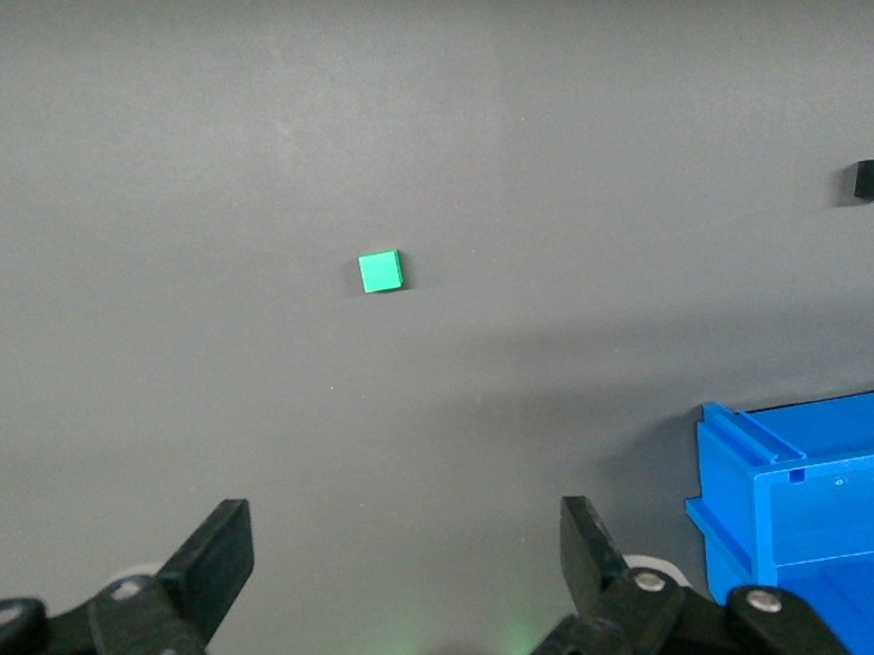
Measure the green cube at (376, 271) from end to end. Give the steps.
Real size ~ 3.7 cm
Opposite edges: (362, 274), (400, 268)
Apparent size = sqrt((400 - 362)**2 + (274 - 268)**2) = 38 px
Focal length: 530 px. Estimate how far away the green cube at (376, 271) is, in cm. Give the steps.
Depth = focal length * real size / apparent size = 530 * 3.7 / 38 = 51.6 cm
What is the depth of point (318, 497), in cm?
60.7
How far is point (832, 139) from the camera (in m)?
0.51
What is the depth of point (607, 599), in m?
0.10
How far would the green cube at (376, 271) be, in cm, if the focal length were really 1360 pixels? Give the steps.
Depth = focal length * real size / apparent size = 1360 * 3.7 / 38 = 132.4 cm
